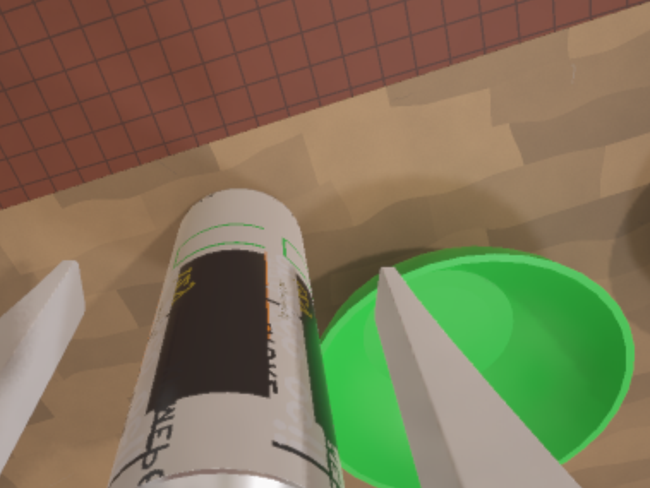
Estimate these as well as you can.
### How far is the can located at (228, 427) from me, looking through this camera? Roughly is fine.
The scene depth at the can located at (228, 427) is 4 inches.

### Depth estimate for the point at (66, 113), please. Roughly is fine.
The scene depth at the point at (66, 113) is 7 inches.

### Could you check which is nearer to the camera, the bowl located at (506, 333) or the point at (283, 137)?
Comparing the bowl located at (506, 333) and the point at (283, 137), the smaller distance from the camera belongs to the point at (283, 137).

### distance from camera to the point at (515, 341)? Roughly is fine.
The range from the camera to the point at (515, 341) is 10 inches.

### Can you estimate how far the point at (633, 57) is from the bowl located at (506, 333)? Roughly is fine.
Taking depth into account, the bowl located at (506, 333) and the point at (633, 57) are 5 inches apart.

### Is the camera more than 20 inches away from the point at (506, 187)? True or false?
False.

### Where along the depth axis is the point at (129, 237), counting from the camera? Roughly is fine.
From where the picture was taken, the point at (129, 237) is about 8 inches away.

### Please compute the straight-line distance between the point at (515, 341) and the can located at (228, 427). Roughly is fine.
The point at (515, 341) and the can located at (228, 427) are 7 inches apart.

